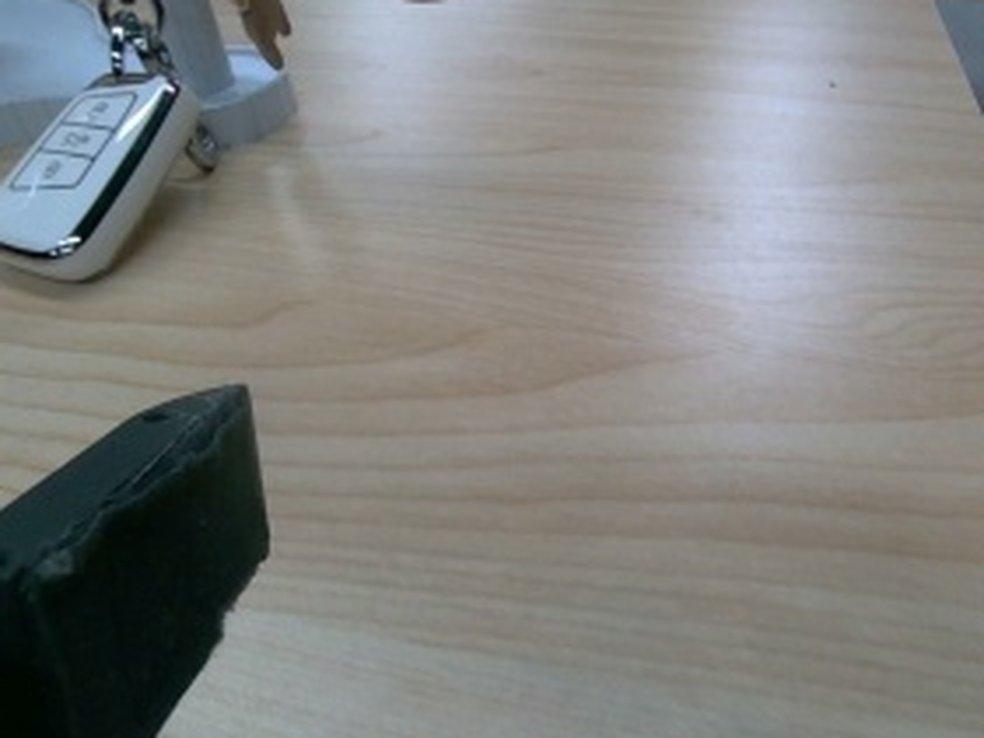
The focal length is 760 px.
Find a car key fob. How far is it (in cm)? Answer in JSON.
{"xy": [64, 204], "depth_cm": 20.2}
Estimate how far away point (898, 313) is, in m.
0.198
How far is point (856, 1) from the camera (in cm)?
37.0
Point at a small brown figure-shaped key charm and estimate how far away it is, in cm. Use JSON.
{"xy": [257, 19], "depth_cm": 25.7}
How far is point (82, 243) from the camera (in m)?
0.200
